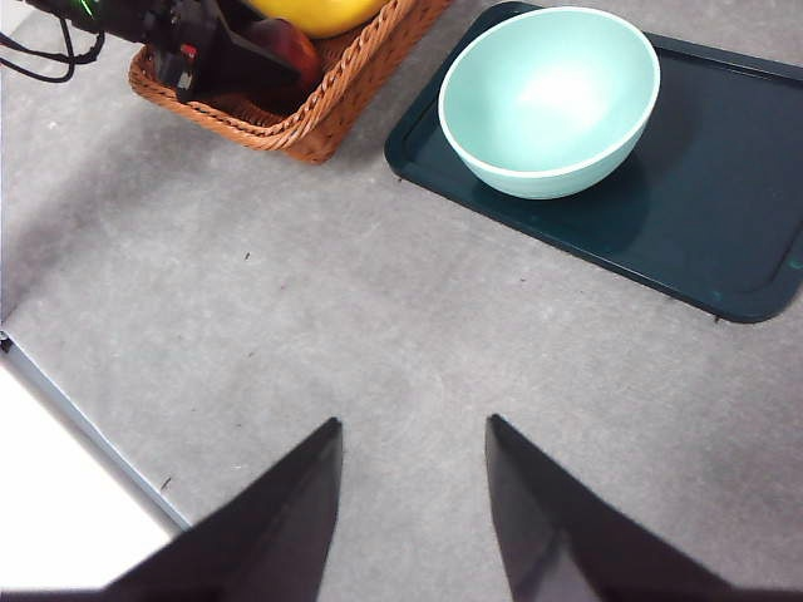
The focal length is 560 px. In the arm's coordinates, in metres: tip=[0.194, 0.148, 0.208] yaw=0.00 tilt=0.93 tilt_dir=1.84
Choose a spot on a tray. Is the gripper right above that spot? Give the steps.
Tray: pixel (698, 216)
Where the gripper would land: (536, 538)
Gap right in the picture ~ 0.107 m
Gap up in the picture ~ 0.164 m
Picture right, in the arm's axes = (cos(yaw), sin(yaw)) = (cos(0.00), sin(0.00)) = (1.000, 0.000)
Picture up, in the arm's axes = (-sin(yaw), cos(yaw)) = (0.000, 1.000)
Move = gap right * picture right + gap up * picture up = 0.107 * (1.000, 0.000) + 0.164 * (0.000, 1.000) = (0.107, 0.164) m
Goal = tip + move = (0.194, 0.148) + (0.107, 0.164) = (0.301, 0.312) m
Length of the move = sqrt(0.107**2 + 0.164**2) = 0.196 m
Lined up (within 0.02 m)? 0.196 >= 0.02, so no
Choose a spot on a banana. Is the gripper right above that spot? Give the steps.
Banana: pixel (321, 21)
Where the gripper would land: (536, 538)
Gap right in the picture ~ -0.116 m
Gap up in the picture ~ 0.361 m
Picture right, in the arm's axes = (cos(yaw), sin(yaw)) = (cos(0.00), sin(0.00)) = (1.000, 0.000)
Picture up, in the arm's axes = (-sin(yaw), cos(yaw)) = (0.000, 1.000)
Move = gap right * picture right + gap up * picture up = -0.116 * (1.000, 0.000) + 0.361 * (0.000, 1.000) = (-0.116, 0.361) m
Goal = tip + move = (0.194, 0.148) + (-0.116, 0.361) = (0.078, 0.509) m
Length of the move = sqrt((-0.116)**2 + 0.361**2) = 0.379 m
Lined up (within 0.02 m)? 0.379 >= 0.02, so no
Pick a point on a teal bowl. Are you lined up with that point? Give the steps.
Teal bowl: pixel (547, 99)
Where the gripper would land: (536, 538)
Gap right in the picture ~ 0.037 m
Gap up in the picture ~ 0.260 m
Picture right, in the arm's axes = (cos(yaw), sin(yaw)) = (cos(0.00), sin(0.00)) = (1.000, 0.000)
Picture up, in the arm's axes = (-sin(yaw), cos(yaw)) = (0.000, 1.000)
Move = gap right * picture right + gap up * picture up = 0.037 * (1.000, 0.000) + 0.260 * (0.000, 1.000) = (0.037, 0.260) m
Goal = tip + move = (0.194, 0.148) + (0.037, 0.260) = (0.231, 0.408) m
Length of the move = sqrt(0.037**2 + 0.260**2) = 0.263 m
Lined up (within 0.02 m)? 0.263 >= 0.02, so no
